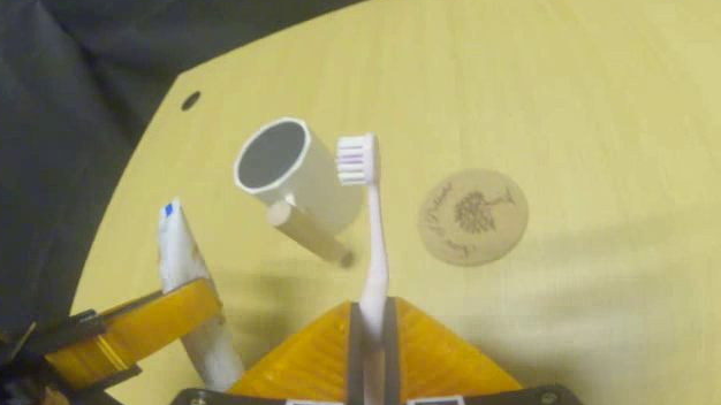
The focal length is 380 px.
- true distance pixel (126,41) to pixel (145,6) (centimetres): 16.2
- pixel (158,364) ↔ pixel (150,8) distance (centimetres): 82.5
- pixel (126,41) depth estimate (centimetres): 75.1
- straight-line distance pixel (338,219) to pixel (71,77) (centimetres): 99.7
